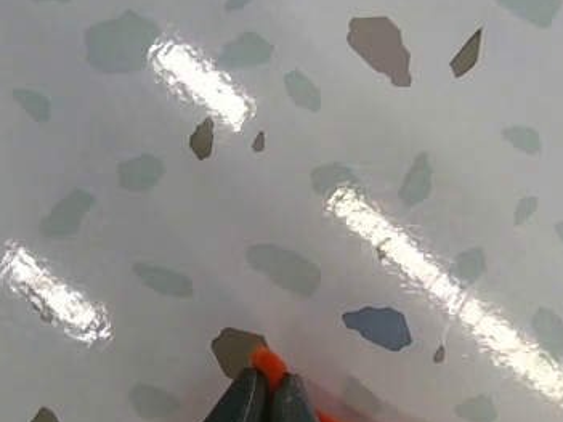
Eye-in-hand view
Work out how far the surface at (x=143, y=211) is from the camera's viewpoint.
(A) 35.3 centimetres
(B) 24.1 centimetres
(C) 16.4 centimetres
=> (C) 16.4 centimetres
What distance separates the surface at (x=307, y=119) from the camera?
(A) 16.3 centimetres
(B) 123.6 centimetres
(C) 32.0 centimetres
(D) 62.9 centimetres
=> (A) 16.3 centimetres
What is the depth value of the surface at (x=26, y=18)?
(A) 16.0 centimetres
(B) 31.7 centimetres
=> (A) 16.0 centimetres
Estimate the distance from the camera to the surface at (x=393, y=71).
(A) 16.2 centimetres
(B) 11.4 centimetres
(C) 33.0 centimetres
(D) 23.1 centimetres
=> (A) 16.2 centimetres
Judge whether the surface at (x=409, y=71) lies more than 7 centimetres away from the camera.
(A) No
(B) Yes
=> (B) Yes
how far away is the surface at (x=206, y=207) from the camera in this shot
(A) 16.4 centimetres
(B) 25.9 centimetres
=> (A) 16.4 centimetres
